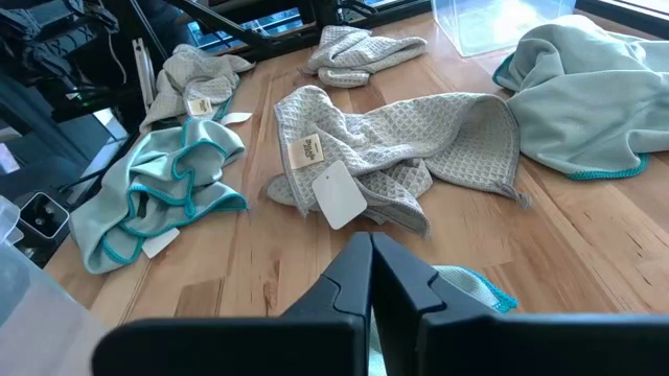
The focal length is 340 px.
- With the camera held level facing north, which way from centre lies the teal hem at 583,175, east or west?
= east
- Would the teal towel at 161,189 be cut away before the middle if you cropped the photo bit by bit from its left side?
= yes
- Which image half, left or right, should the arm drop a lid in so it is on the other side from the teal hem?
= left
